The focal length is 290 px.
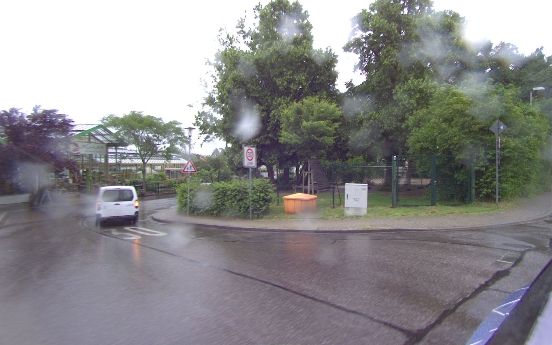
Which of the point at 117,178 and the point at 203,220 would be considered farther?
the point at 117,178

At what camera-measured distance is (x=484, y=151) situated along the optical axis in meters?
11.2

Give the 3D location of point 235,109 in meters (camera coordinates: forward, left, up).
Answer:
(21.07, 2.73, 4.26)

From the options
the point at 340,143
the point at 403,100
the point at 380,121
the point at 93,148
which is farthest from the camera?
the point at 93,148

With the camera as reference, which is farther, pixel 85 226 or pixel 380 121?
pixel 380 121

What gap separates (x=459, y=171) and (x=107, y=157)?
35.6 m

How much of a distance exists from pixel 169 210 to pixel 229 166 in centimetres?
631

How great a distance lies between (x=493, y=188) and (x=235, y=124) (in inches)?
605

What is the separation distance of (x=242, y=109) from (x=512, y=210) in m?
19.2

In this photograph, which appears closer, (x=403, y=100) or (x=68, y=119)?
(x=403, y=100)

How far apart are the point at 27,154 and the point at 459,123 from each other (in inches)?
966

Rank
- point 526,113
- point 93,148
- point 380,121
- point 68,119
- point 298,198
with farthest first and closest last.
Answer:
point 93,148, point 68,119, point 380,121, point 526,113, point 298,198

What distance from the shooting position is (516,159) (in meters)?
12.0

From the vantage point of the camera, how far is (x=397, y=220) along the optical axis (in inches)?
354

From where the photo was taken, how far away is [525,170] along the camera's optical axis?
14038 mm

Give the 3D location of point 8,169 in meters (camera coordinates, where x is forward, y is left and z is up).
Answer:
(17.84, 16.48, -0.03)

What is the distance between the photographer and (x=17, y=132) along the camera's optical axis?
1969 cm

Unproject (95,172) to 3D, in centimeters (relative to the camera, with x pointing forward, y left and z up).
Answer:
(2945, 1831, -33)

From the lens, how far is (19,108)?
2063cm

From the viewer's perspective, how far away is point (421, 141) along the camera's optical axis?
12936 millimetres

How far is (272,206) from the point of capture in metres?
13.3

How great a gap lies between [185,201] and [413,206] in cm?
1162

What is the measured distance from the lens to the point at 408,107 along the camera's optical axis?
1608 cm
